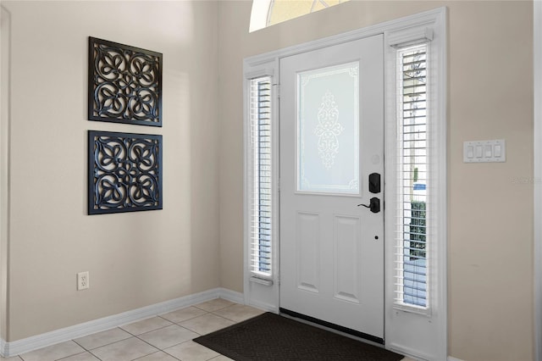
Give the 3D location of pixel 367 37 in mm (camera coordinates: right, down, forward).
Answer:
(622, -923, 2754)

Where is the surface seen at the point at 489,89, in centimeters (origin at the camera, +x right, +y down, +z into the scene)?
(116, -48, 225)

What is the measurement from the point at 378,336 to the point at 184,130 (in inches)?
84.5

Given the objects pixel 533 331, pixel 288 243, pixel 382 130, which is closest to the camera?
pixel 533 331

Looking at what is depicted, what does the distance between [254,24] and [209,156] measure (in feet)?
3.85

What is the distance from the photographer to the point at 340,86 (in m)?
2.89

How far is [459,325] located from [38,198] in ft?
8.64

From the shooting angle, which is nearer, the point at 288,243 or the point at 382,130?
the point at 382,130

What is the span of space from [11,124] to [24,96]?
198mm

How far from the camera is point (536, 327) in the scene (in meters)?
2.12

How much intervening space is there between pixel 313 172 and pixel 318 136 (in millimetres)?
263

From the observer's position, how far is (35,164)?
2678 millimetres

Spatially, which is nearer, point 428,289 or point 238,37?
point 428,289

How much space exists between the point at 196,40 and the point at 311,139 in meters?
1.39

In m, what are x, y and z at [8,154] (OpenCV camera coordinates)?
(-1.59, -0.16, 2.58)

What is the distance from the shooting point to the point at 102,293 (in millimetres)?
3029

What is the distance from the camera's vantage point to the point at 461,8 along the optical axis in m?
2.34

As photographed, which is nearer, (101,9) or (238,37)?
(101,9)

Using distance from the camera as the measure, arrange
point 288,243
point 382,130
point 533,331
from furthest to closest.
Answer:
point 288,243 → point 382,130 → point 533,331

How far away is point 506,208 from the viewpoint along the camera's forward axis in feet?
7.23

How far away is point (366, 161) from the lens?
9.05 feet

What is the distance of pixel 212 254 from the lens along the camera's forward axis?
376cm

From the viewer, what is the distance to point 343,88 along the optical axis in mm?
2879
